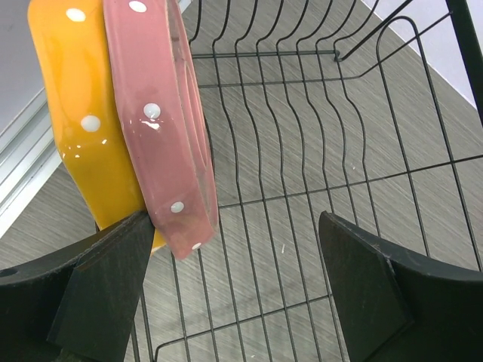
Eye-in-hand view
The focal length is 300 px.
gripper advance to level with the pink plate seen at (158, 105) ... 2.6 centimeters
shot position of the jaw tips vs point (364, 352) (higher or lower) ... Higher
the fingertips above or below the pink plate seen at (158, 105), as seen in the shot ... Below
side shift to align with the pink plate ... Left: 3.2 centimeters
